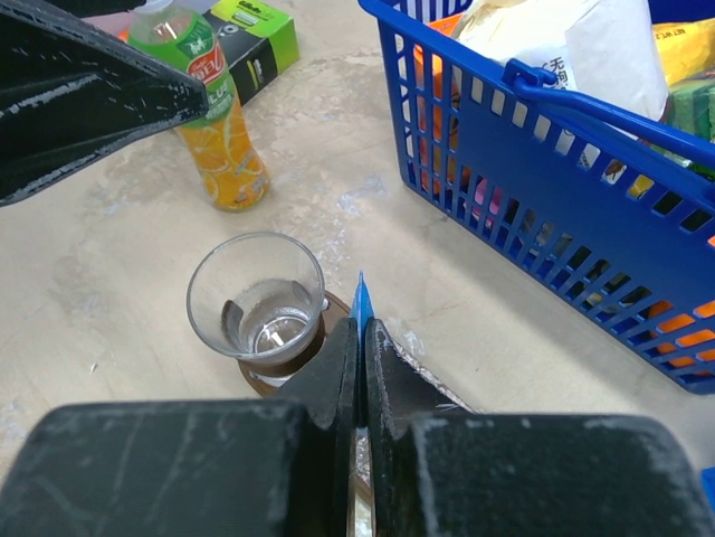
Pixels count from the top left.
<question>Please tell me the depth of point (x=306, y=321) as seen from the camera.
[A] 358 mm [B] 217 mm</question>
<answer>A</answer>
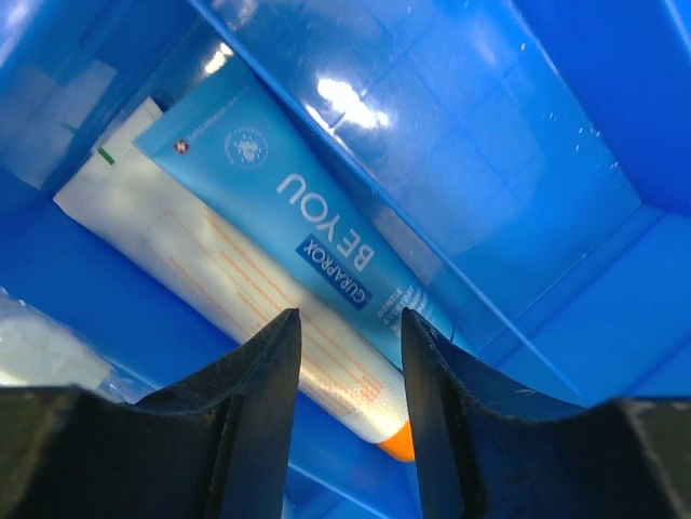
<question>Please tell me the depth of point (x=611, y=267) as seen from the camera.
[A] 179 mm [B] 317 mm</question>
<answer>A</answer>
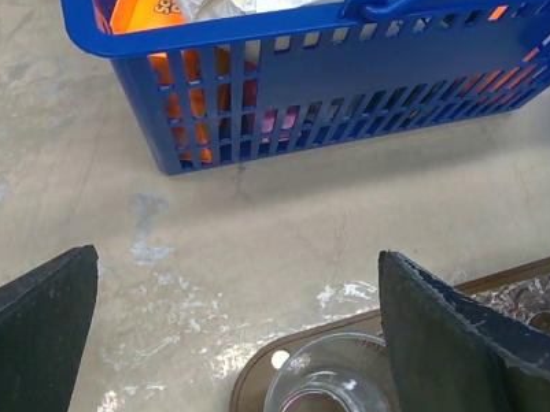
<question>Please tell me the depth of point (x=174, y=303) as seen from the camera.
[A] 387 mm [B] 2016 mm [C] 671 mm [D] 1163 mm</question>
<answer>A</answer>
